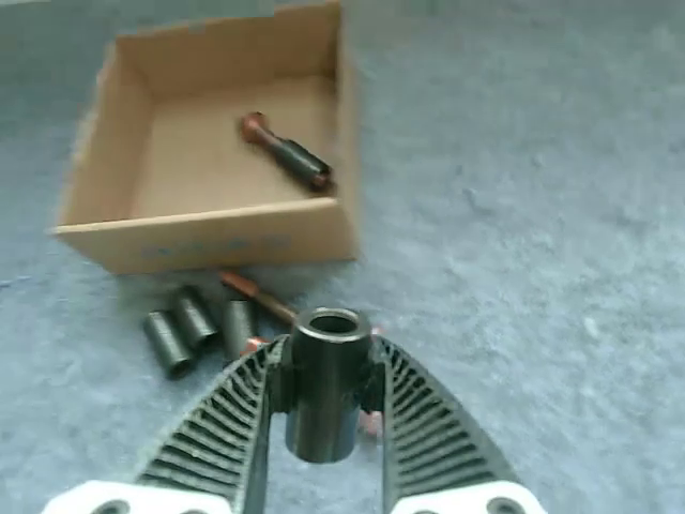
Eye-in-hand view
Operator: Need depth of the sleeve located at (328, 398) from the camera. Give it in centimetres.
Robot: 11.3 cm.
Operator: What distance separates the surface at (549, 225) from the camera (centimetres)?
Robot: 25.4 cm.
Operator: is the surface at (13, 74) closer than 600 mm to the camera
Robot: Yes.
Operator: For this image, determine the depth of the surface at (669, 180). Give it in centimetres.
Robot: 25.3 cm.
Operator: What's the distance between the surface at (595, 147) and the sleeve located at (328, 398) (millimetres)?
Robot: 231 mm.
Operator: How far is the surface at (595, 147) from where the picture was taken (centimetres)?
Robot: 27.0 cm.
